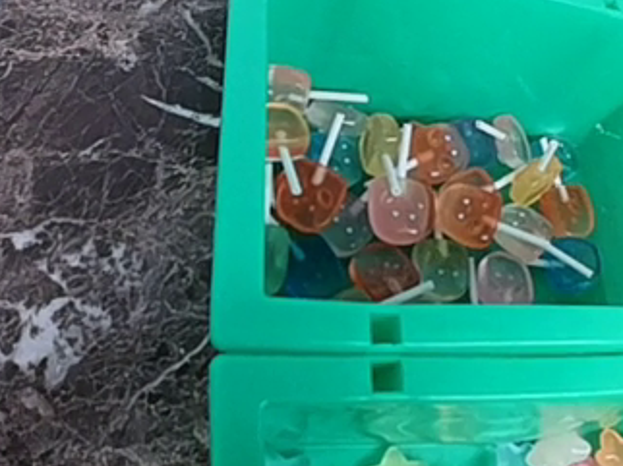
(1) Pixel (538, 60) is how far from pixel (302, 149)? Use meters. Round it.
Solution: 0.09 meters
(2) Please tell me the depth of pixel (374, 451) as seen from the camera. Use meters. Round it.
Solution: 0.20 meters
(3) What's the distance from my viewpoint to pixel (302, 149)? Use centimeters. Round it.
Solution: 21 centimeters
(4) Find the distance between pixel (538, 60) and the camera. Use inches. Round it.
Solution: 9 inches
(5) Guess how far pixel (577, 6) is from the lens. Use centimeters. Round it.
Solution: 19 centimeters
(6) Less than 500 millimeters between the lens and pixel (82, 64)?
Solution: yep
